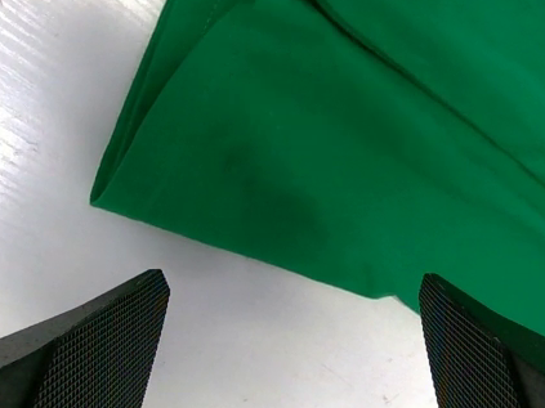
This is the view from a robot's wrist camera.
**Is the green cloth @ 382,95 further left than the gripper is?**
No

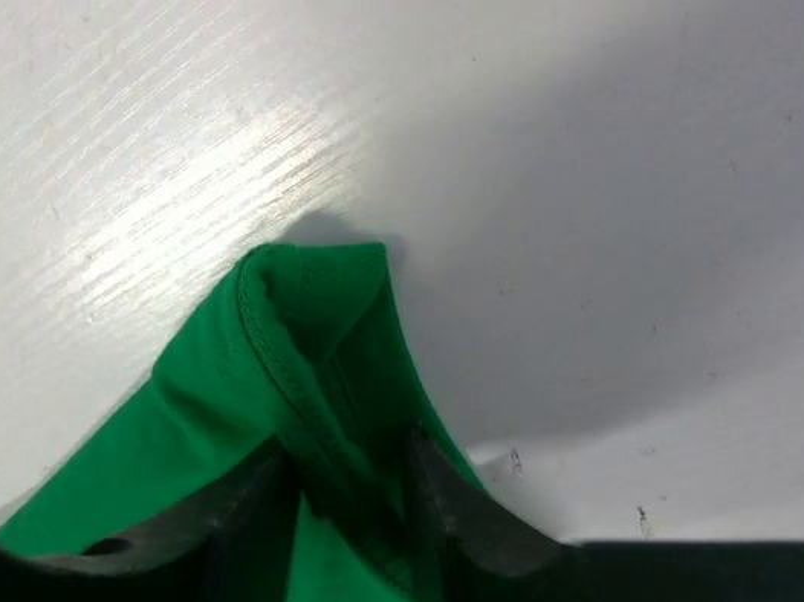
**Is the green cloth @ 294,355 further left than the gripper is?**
Yes

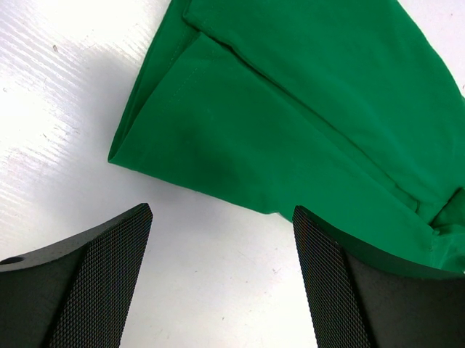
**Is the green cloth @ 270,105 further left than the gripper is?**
No

